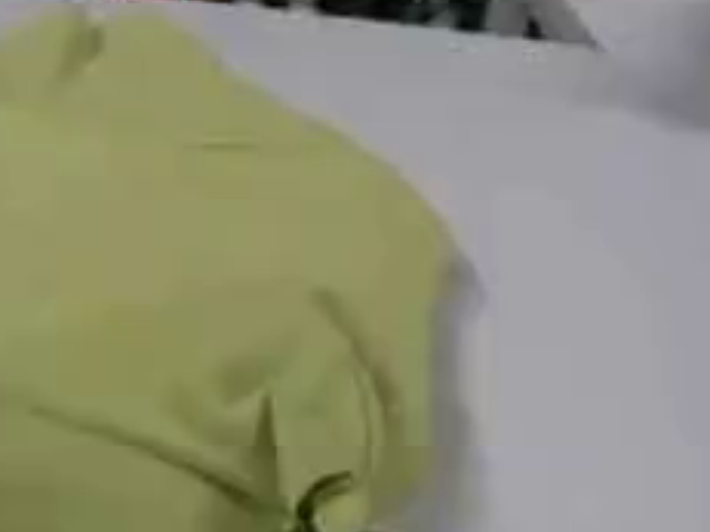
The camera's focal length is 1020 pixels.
distance from camera to the spot at column 7, row 201: 34.6 cm
Distance (the spot at column 90, row 508, the spot at column 204, row 50): 30.0 cm
the spot at column 179, row 44 vs the spot at column 680, row 518 nearer: The spot at column 680, row 518
line length the spot at column 370, row 435 to the spot at column 680, row 518: 8.6 cm
farthest of the spot at column 508, row 149 and the spot at column 90, row 508: The spot at column 508, row 149
viewer distance to the spot at column 204, row 50: 48.4 cm
the spot at column 370, row 435 distance to camera: 25.2 cm
